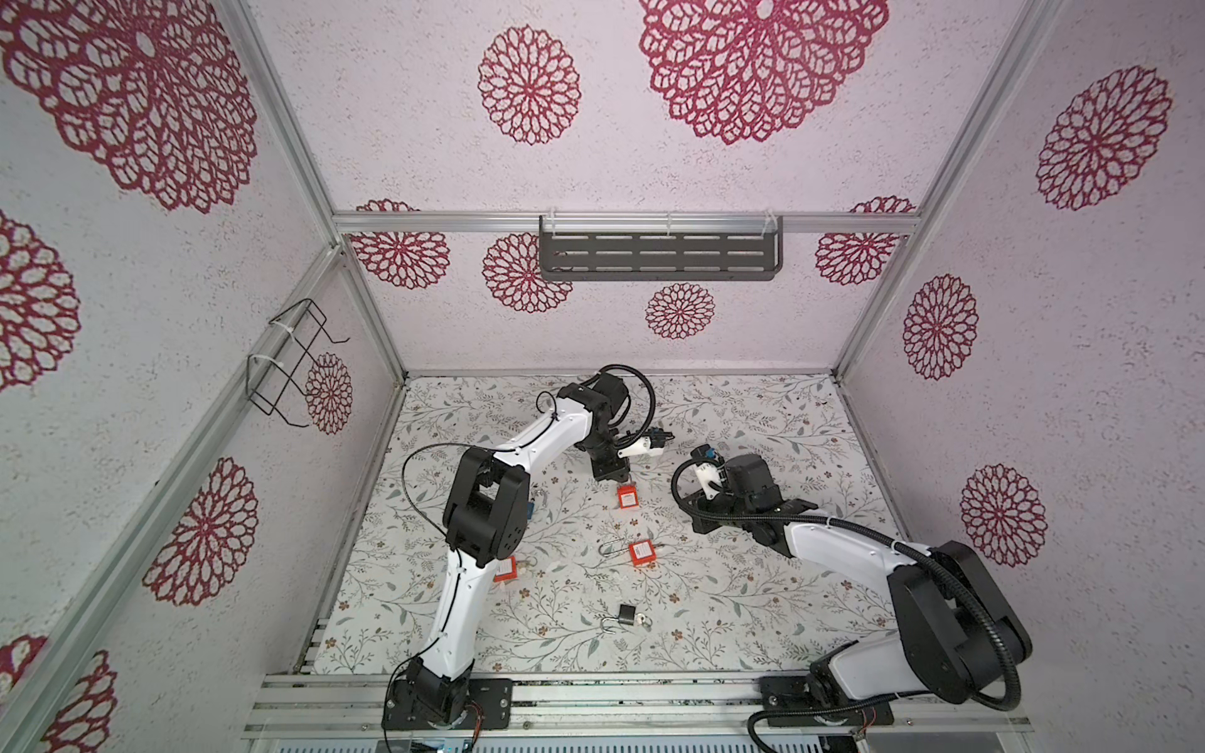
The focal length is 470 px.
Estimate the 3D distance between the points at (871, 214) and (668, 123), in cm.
46.2
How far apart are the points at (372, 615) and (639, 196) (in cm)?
93.8
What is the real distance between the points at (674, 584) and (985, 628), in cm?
53.6
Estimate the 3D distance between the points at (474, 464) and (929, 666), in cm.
53.2
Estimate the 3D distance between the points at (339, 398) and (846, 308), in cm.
119.2
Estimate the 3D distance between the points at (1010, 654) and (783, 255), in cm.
72.2
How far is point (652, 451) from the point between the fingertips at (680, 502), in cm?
12.4
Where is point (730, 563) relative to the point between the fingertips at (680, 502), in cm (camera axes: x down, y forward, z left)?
11.8, -0.1, -9.7
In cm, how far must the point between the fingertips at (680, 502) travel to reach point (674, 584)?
15.3
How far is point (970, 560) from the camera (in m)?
0.469
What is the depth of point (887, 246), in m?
1.011
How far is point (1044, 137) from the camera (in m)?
0.708
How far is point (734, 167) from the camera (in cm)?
88.0
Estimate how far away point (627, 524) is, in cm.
96.5
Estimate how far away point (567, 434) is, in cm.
68.2
